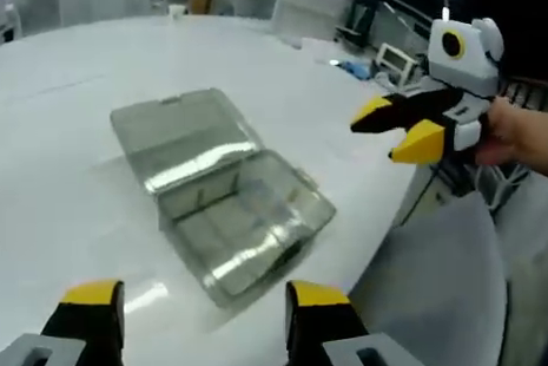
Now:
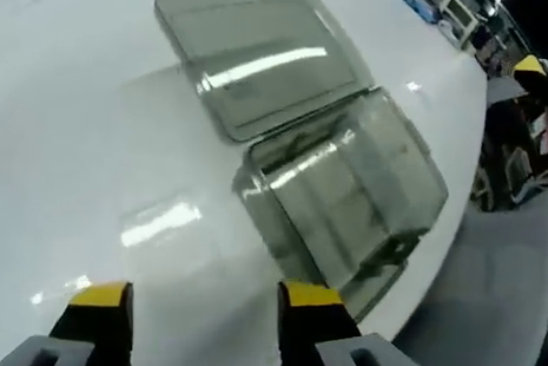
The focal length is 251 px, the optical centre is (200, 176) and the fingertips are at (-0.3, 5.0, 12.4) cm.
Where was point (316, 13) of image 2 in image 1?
[223, 107]
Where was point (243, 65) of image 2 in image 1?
[164, 153]
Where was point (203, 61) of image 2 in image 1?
[139, 155]
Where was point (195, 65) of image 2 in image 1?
[133, 158]
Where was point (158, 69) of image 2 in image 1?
[110, 158]
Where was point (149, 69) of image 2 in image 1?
[104, 158]
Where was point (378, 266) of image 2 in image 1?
[278, 270]
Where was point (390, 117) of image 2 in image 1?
[280, 169]
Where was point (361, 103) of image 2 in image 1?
[252, 163]
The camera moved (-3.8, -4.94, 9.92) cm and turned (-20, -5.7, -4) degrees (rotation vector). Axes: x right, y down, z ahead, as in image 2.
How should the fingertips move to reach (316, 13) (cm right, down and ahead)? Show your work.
Same point in image 1: (223, 107)
Lens distortion: too large to triangulate
Estimated depth ≈ 18.4 cm
Right of the camera ≈ 11.1 cm
Down from the camera ≈ -15.6 cm
Offset = (right, down, depth) - fingertips = (11.1, -15.6, 18.4) - (-0.3, 5.0, 12.4) = (11.4, -20.6, 6.0) cm
Between the fingers? no
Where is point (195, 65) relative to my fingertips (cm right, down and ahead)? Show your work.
Same point in image 1: (133, 158)
Lens distortion: too large to triangulate
Estimated depth ≈ 14.1 cm
Right of the camera ≈ -0.3 cm
Down from the camera ≈ -6.7 cm
Offset = (right, down, depth) - fingertips = (-0.3, -6.7, 14.1) - (-0.3, 5.0, 12.4) = (0.0, -11.7, 1.7) cm
Between the fingers? no
